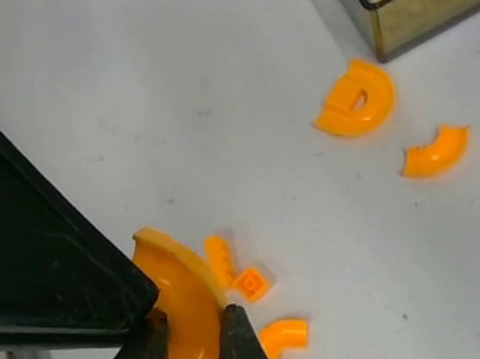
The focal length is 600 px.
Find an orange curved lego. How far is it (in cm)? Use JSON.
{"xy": [426, 161], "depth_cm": 33.7}
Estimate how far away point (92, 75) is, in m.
0.441
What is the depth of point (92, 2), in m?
0.460
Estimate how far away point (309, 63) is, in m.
0.384
